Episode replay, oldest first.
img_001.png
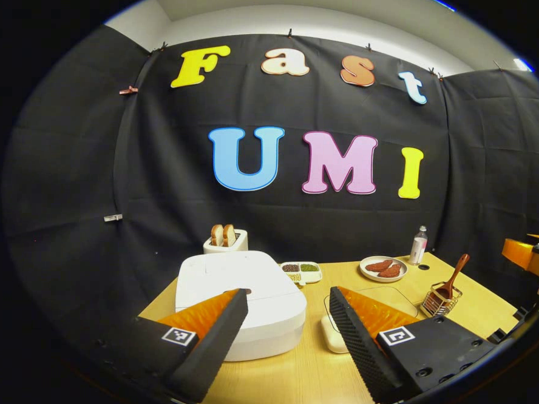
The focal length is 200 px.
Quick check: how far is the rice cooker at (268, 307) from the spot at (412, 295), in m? 0.500 metres.
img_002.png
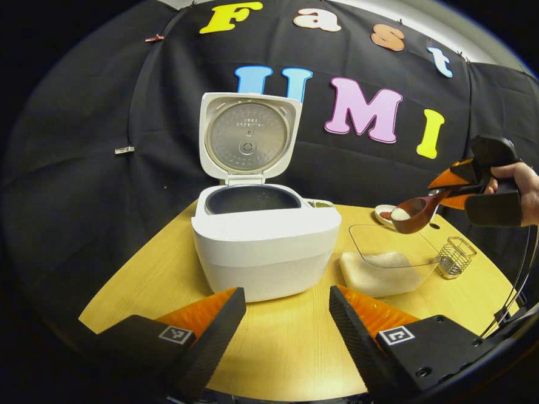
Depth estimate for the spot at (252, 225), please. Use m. 0.253 metres.
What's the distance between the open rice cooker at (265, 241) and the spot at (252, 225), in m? 0.029 metres.
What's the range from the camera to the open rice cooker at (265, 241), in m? 0.244 metres.
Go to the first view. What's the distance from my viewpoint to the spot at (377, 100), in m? 0.704 metres.
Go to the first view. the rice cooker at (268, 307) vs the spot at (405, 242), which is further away The spot at (405, 242).
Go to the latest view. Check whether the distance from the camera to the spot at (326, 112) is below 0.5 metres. No.
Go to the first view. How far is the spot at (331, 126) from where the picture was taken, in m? 0.771 metres.
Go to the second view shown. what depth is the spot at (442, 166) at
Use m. 0.733 metres.
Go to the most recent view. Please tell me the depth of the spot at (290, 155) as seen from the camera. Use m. 0.502 metres.
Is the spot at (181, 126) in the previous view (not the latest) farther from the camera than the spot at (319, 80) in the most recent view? Yes.
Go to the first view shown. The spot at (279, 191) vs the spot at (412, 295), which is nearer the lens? The spot at (412, 295).
